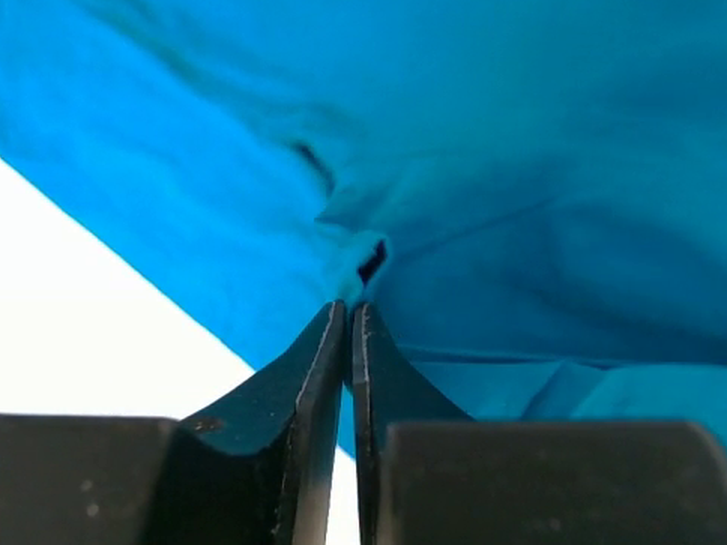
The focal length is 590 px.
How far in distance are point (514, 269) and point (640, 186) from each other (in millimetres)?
46

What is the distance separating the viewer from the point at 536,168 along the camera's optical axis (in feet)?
0.579

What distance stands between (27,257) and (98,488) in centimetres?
34.3

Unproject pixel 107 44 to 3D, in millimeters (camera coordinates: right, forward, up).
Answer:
(-109, 247, 97)

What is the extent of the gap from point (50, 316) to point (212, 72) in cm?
19.0

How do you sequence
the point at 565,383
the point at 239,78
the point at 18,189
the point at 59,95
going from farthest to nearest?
the point at 18,189, the point at 59,95, the point at 239,78, the point at 565,383

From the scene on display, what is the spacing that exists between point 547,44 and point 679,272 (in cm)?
7.6

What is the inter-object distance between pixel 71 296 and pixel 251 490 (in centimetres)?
30.6

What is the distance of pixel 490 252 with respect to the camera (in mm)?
192

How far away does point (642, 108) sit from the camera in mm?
160

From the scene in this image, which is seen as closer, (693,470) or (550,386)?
(693,470)

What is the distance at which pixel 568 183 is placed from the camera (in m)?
0.174

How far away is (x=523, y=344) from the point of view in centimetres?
19.7

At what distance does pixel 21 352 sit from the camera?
0.360 m

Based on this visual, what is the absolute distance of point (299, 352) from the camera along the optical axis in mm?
107

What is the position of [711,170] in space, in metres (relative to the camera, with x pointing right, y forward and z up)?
(0.095, 0.156, 0.028)

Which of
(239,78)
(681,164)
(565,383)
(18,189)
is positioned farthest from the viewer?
(18,189)

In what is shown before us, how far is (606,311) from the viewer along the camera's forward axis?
0.590 feet

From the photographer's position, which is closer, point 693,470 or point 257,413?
point 693,470

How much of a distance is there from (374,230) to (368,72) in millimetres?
54

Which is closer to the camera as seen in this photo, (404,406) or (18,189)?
(404,406)

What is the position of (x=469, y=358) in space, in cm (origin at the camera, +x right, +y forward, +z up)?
(3.7, 20.5, -3.0)

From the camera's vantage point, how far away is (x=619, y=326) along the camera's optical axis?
0.589 ft
